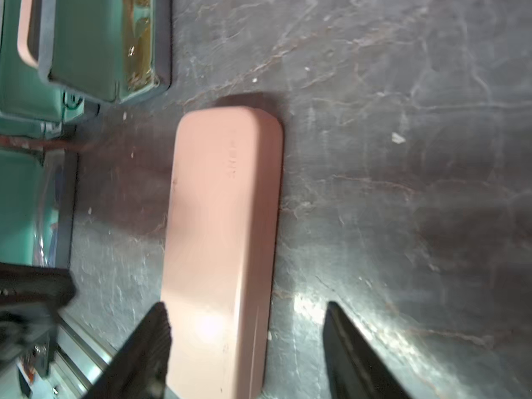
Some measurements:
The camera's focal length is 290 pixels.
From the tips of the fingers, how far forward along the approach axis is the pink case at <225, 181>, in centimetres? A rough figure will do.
8 cm
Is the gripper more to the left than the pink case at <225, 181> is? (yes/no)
no
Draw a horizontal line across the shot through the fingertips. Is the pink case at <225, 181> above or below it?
above
